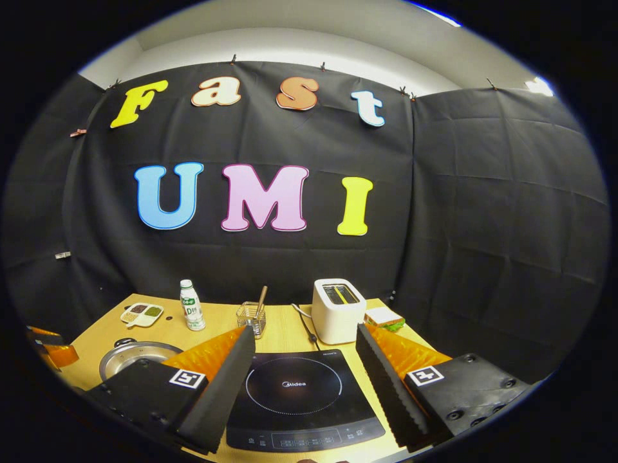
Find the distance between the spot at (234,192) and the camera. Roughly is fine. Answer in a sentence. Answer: The estimated depth of the spot at (234,192) from the camera is 82 centimeters.
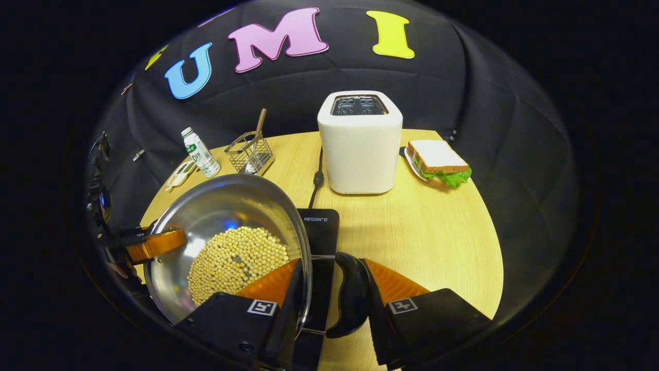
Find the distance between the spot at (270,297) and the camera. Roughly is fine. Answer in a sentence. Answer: The estimated depth of the spot at (270,297) from the camera is 7 centimeters.
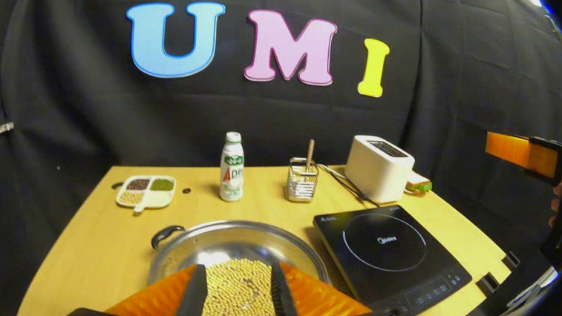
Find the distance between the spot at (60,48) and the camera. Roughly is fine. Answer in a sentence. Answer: The estimated depth of the spot at (60,48) from the camera is 44 centimeters.
